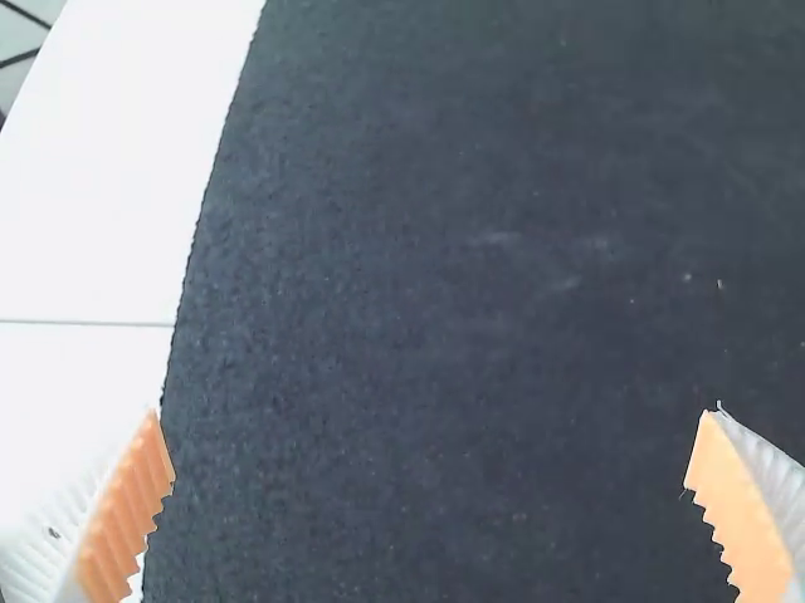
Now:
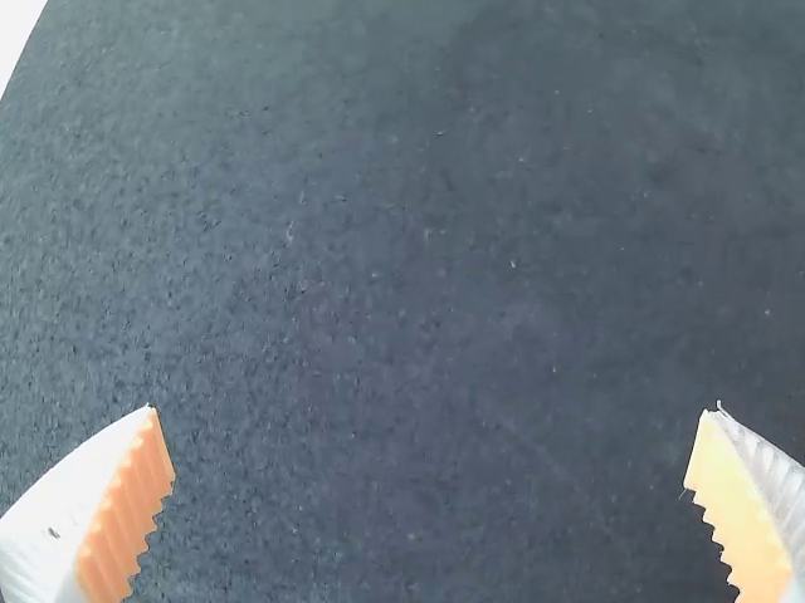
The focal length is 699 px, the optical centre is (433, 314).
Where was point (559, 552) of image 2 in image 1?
[746, 224]
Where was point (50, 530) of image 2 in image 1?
on the gripper
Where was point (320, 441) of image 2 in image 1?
[596, 149]
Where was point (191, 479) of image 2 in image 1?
[506, 167]
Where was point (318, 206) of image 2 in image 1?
[578, 30]
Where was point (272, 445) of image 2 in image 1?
[564, 149]
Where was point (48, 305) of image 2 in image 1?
[371, 70]
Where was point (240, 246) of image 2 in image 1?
[529, 45]
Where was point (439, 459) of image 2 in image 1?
[671, 164]
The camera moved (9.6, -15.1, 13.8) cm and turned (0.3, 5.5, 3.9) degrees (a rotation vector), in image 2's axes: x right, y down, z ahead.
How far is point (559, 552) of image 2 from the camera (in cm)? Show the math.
Same point in image 1: (746, 224)
Lens distortion: too large to triangulate
Depth ≈ 24.5 cm
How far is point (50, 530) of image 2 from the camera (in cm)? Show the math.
Same point in image 1: it moves with the camera, so can't triangulate
Depth ≈ 8.8 cm
